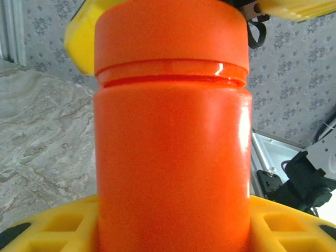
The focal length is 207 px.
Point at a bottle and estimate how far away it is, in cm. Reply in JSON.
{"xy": [170, 147], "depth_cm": 4.9}
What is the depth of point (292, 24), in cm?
54.2
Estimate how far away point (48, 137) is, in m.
0.407
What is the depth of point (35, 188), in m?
0.323
